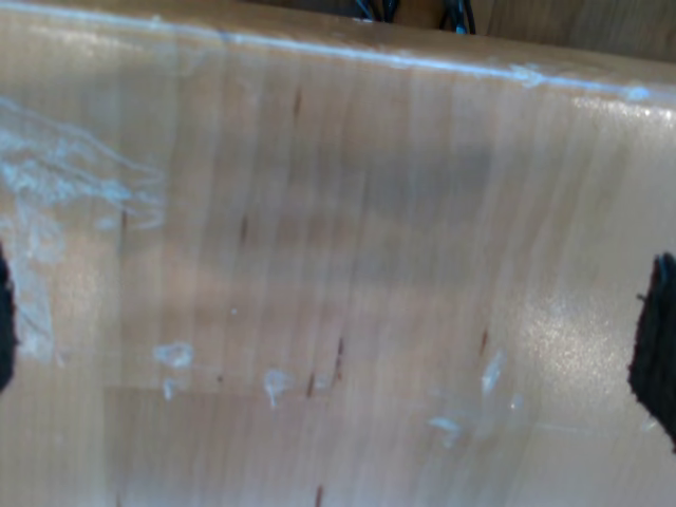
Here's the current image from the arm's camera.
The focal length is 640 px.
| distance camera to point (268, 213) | 0.110 m |
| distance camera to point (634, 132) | 0.108 m |
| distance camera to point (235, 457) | 0.131 m |
